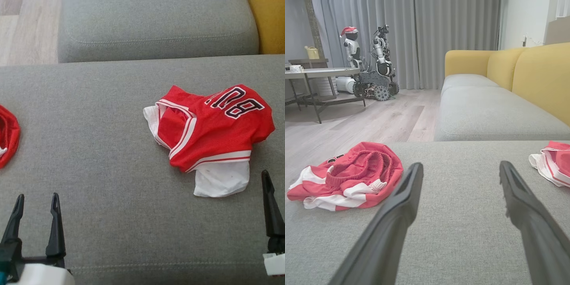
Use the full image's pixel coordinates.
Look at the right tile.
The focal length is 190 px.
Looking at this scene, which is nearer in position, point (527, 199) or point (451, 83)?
point (527, 199)

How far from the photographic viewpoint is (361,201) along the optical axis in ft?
1.043

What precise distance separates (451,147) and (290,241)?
0.358 meters

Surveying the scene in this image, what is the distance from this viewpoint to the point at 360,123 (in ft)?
6.550

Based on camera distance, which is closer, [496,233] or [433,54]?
[496,233]

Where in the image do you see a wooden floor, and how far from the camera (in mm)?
(365, 122), 1990 mm

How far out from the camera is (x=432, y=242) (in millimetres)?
251

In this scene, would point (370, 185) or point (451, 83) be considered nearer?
point (370, 185)

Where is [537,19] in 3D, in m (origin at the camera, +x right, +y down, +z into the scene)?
(1.071, -1.219, 1.770)

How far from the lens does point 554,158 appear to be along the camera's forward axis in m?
0.354

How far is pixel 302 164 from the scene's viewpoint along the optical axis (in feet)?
4.222

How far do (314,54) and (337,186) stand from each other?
121.21 inches

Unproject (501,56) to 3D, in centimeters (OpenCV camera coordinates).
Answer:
(77.3, -90.2, 195.3)

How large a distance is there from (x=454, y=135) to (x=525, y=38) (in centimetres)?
206.0

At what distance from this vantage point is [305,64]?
103.07 inches

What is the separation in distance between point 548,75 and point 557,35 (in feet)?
2.567

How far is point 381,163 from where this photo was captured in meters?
0.373

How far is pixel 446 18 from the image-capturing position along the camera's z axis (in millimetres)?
3345
